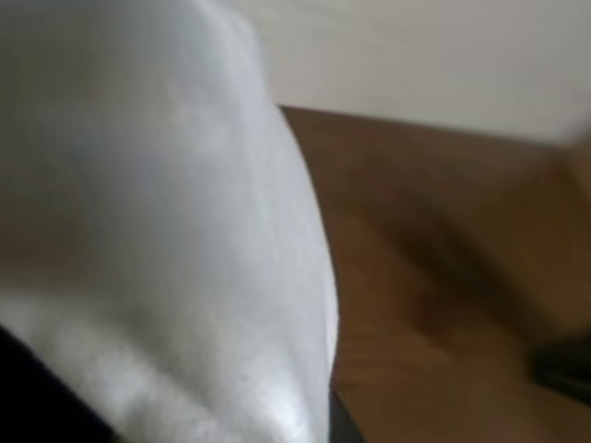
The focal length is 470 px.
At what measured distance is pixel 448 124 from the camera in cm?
80.4

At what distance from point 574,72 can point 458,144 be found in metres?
0.197

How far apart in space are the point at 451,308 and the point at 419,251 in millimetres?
82

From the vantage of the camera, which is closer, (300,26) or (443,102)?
(300,26)

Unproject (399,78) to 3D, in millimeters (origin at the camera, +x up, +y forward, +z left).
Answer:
(187, 625, -134)

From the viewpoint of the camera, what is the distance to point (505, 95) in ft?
2.517

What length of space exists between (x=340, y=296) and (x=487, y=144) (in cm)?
54.8

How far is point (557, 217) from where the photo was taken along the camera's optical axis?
91.5 cm

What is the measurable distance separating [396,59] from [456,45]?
0.081 meters

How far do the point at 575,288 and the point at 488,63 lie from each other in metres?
0.420

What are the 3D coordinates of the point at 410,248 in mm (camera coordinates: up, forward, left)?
(-36, 615, -148)

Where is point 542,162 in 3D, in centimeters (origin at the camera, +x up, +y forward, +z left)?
(12.1, 100.3, -51.1)

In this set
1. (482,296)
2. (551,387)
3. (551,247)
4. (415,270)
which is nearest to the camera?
(551,387)

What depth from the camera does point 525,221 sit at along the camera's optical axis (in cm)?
83.3

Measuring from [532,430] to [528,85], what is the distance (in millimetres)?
509

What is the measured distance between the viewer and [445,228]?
2.242 ft

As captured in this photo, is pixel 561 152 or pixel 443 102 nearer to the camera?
pixel 443 102

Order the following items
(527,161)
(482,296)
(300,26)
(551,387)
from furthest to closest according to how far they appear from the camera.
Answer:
1. (527,161)
2. (482,296)
3. (300,26)
4. (551,387)

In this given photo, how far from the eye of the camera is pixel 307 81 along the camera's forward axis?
0.568 metres

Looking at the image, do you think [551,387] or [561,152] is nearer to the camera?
[551,387]

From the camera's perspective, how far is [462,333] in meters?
0.590

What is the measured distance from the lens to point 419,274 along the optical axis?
0.598m

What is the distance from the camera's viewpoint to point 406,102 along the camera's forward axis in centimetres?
69.4
